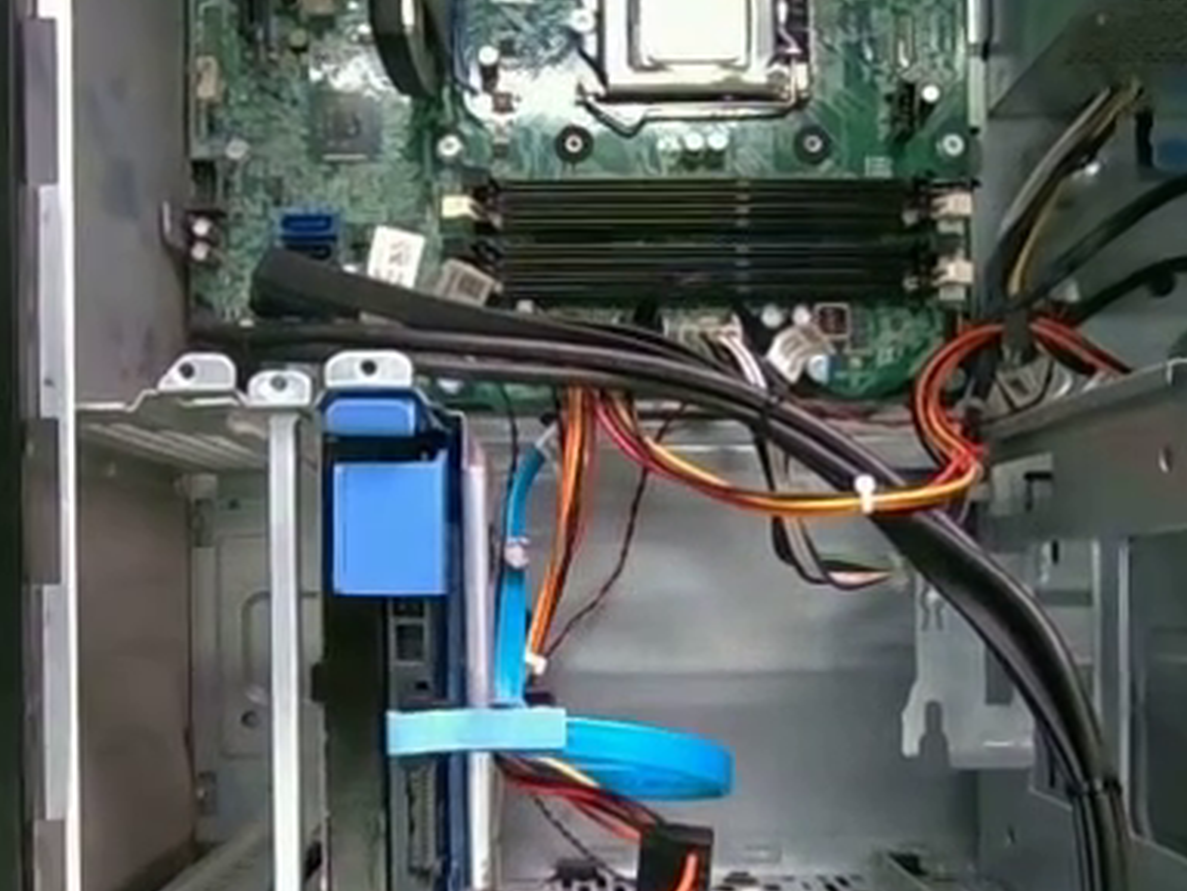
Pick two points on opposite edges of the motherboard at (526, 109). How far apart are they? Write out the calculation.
True size: about 24.3 cm
Edge pixels: (193, 109), (969, 109)
Apparent size = 969 - 193 = 776 px
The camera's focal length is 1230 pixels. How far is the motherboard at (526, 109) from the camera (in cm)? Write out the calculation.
Distance from the camera = focal length * true size / apparent size = 1230 * 24.3 / 776 = 38.5 cm
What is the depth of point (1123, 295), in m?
0.391
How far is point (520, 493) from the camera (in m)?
0.332
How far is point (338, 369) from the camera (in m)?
0.240
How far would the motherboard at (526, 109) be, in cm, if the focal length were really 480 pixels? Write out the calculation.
Distance from the camera = focal length * true size / apparent size = 480 * 24.3 / 776 = 15.0 cm
